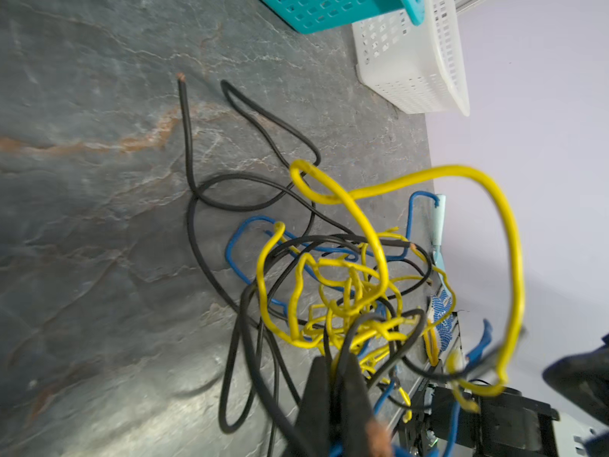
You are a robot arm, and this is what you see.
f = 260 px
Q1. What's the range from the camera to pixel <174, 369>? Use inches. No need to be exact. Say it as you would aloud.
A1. Five inches.

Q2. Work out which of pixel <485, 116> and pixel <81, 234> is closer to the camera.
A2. Pixel <81, 234>.

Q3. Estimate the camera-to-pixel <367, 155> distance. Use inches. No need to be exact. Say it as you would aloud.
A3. Thirteen inches.

